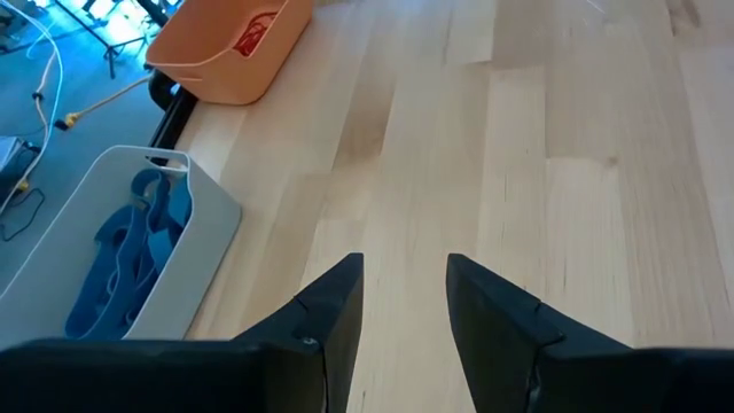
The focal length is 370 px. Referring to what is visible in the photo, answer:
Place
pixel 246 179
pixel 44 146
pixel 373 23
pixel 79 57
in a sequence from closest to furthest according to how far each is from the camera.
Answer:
pixel 246 179, pixel 373 23, pixel 44 146, pixel 79 57

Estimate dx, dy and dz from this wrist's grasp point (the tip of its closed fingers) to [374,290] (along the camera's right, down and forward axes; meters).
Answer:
(-0.007, 0.042, 0.172)

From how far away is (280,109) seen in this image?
423 millimetres

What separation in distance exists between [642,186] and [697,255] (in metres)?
0.053

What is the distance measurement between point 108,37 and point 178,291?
3.670m

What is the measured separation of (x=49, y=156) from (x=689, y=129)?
321.8cm

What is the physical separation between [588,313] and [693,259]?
0.068 metres

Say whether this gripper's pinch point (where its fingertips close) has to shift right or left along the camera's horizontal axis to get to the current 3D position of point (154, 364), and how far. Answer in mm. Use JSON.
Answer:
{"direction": "left", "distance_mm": 30}

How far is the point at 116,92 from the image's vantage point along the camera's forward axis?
2.546 meters

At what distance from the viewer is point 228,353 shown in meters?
0.035

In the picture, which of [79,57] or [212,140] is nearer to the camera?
[212,140]

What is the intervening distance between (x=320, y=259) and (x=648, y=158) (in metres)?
0.254

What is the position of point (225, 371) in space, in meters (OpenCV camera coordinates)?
(-0.014, 0.015, 0.035)

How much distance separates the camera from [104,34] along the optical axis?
3063 millimetres

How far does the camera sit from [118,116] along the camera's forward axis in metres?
2.379

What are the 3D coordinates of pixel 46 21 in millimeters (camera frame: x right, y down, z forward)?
(-2864, -1675, 3260)

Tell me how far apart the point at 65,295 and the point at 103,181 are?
11.3 cm

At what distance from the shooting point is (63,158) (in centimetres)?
236.8

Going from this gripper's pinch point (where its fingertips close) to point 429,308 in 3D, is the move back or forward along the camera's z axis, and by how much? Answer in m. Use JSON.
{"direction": "forward", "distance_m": 0.152}

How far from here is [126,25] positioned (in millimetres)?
2976

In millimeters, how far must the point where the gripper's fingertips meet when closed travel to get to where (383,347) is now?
169

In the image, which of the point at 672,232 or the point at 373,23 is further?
the point at 373,23

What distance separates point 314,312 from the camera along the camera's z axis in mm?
71

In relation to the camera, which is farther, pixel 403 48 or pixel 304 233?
pixel 403 48

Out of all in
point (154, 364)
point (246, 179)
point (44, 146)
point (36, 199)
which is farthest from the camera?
point (44, 146)

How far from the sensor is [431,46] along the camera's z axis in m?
0.382

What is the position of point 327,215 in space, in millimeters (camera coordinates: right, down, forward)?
(-38, 4, 331)
